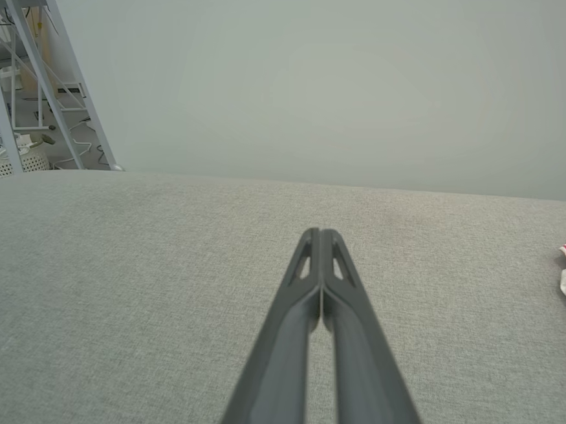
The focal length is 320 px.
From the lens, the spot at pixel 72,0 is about 67.7 centimetres away.
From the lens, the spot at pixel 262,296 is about 28.3 centimetres away.
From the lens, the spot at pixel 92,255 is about 35.3 centimetres away.
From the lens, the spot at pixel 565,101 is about 47.8 centimetres away.
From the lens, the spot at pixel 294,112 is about 64.9 centimetres away.
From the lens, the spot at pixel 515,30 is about 45.2 centimetres away.
